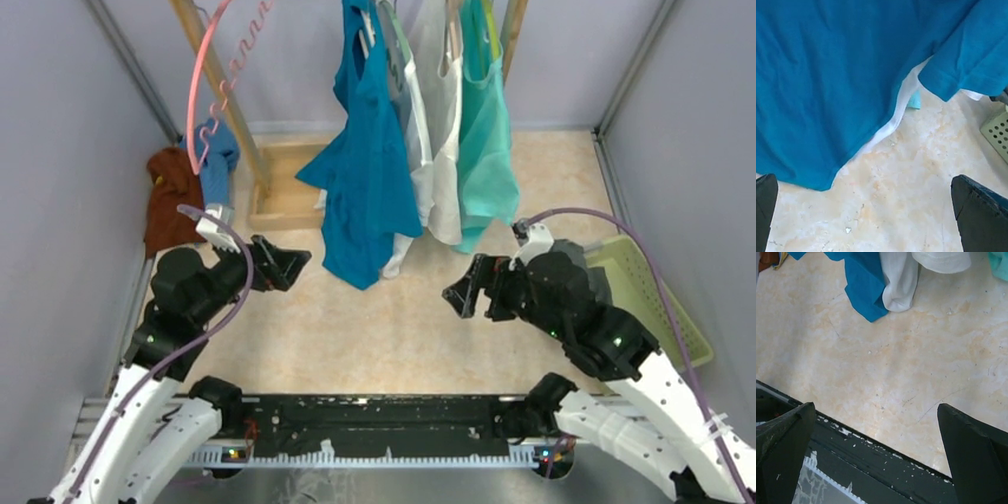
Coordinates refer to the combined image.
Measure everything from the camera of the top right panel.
**Question:** How far in the gripper's pointing direction does the shirt at (844, 52) lie beyond the fingertips, in millimeters?
**Answer:** 246 millimeters

**Question:** left or right of the gripper, the shirt at (844, 52)?
**Answer:** left

